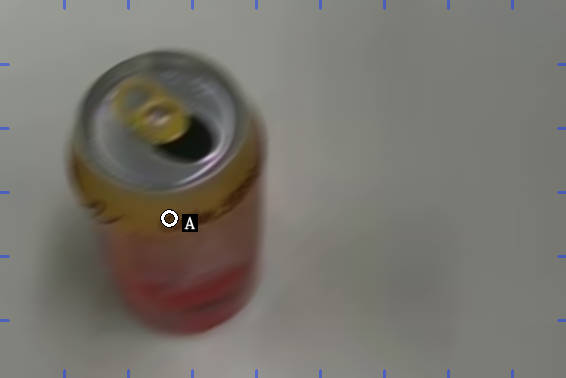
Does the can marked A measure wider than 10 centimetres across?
no
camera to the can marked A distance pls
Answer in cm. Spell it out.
twenty-four centimetres
